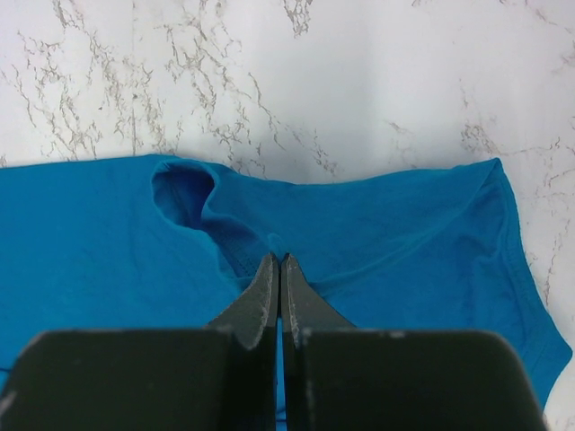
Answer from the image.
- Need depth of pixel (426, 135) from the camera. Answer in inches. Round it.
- Pixel (426, 135) sits about 10 in away.
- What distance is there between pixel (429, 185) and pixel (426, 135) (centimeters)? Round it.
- Straight line: 4 cm.
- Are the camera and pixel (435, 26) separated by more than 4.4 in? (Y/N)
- Y
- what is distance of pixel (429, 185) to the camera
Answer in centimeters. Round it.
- Somewhere near 24 cm.
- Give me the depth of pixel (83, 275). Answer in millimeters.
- Maybe 316 mm.
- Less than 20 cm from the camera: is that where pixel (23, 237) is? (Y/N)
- N
